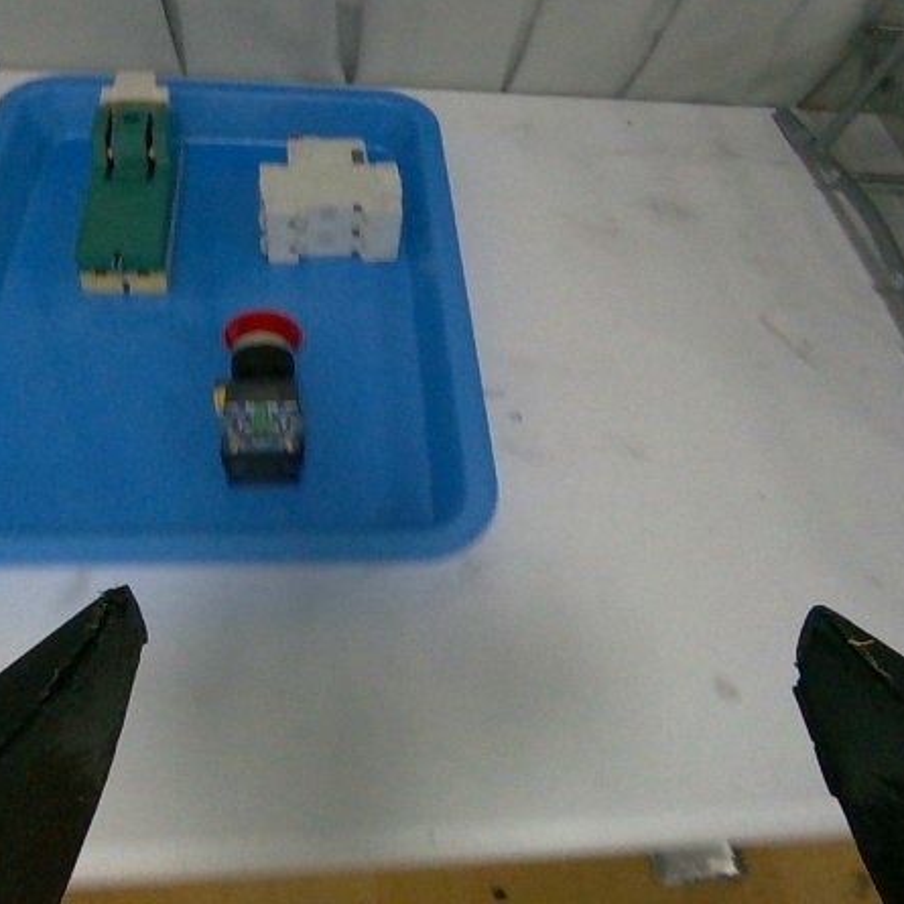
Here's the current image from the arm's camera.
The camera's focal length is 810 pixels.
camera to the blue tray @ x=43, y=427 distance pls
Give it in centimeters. 38 centimetres
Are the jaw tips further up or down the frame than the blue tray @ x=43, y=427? Down
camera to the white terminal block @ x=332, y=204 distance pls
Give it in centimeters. 43 centimetres
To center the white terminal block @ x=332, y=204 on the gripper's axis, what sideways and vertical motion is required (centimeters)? Left: 4 centimetres; down: 4 centimetres
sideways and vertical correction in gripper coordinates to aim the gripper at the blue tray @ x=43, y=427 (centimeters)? Left: 17 centimetres; down: 12 centimetres
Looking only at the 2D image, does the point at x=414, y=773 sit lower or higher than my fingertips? Lower
